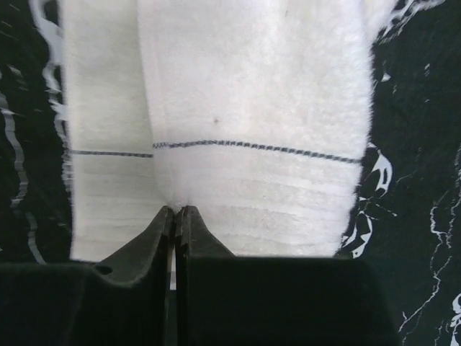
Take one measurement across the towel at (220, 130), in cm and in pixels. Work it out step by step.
Real size ≈ 16.2 cm
Opposite edges: (69, 130), (368, 130)
Apparent size = 368 − 69 = 299 px
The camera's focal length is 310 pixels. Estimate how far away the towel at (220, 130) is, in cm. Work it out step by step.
Distance from the camera = focal length × real size ÷ apparent size = 310 × 16.2 ÷ 299 = 16.8 cm
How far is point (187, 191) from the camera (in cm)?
18.5
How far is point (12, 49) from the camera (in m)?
0.15
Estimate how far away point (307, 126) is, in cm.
16.7
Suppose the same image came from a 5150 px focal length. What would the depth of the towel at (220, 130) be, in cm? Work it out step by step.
Distance from the camera = focal length × real size ÷ apparent size = 5150 × 16.2 ÷ 299 = 279.0 cm
